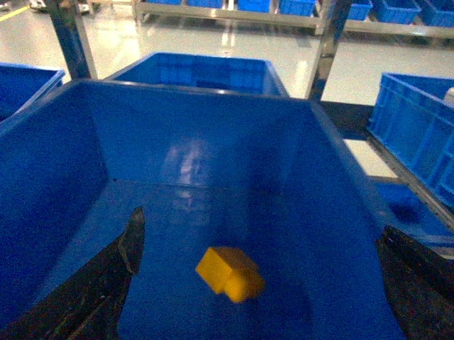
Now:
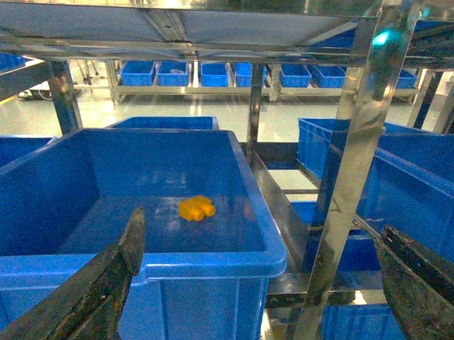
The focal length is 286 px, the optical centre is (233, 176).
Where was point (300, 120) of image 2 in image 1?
[384, 74]
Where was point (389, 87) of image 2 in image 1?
out of view
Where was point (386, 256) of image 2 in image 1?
on the gripper
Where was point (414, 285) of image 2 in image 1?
on the gripper
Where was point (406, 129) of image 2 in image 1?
out of view
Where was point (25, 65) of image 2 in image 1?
out of view
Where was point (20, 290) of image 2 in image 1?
out of view
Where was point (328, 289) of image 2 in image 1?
out of view
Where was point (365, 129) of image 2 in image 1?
out of view
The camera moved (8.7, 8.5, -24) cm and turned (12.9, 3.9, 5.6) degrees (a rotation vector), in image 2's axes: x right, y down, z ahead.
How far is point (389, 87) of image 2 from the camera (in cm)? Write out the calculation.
Match in image 1: out of view, so can't triangulate
Depth: about 28.4 cm
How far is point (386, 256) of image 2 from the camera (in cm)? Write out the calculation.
Match in image 1: it moves with the camera, so can't triangulate
Depth: about 9.7 cm
